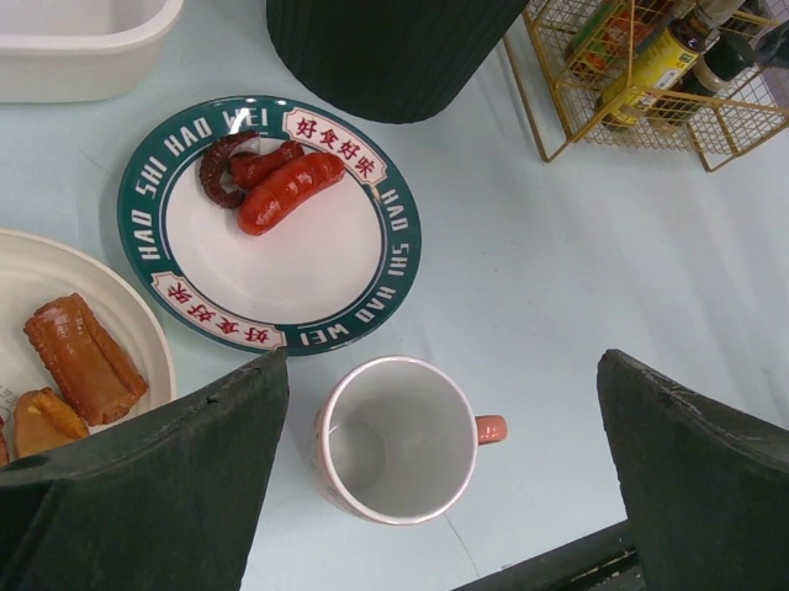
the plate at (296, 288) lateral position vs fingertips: left 103 millimeters
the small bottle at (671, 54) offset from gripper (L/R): right 194 millimeters
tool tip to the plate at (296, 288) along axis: 161 millimeters
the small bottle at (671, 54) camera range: 452 millimeters
